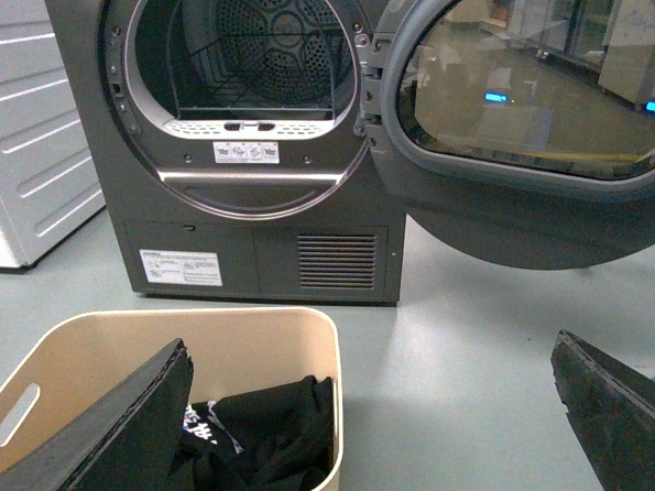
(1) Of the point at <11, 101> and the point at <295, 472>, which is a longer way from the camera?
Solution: Probably the point at <11, 101>.
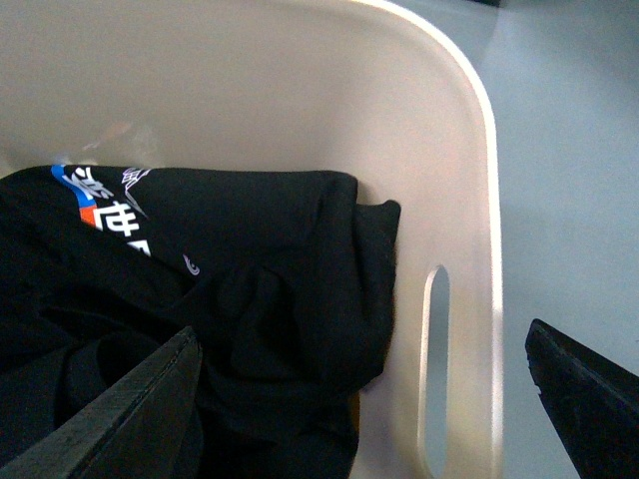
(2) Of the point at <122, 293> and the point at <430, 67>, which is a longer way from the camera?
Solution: Probably the point at <122, 293>.
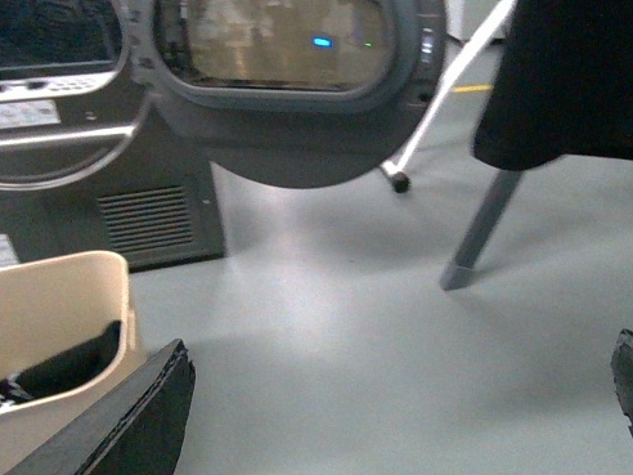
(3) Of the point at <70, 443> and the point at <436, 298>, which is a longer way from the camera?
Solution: Probably the point at <436, 298>.
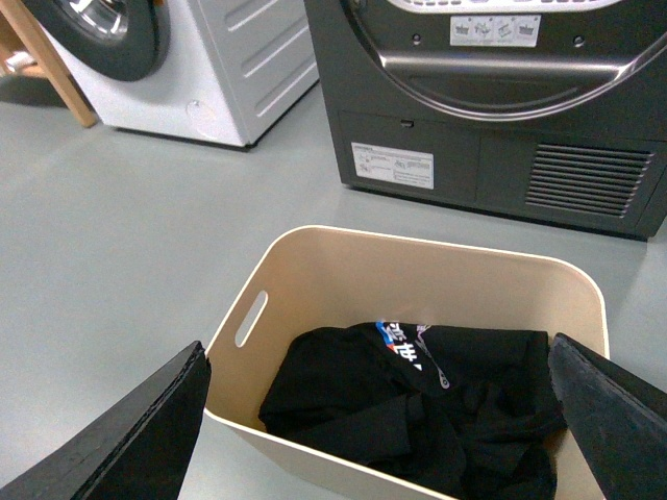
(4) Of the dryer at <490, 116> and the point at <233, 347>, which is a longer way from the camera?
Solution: Probably the dryer at <490, 116>.
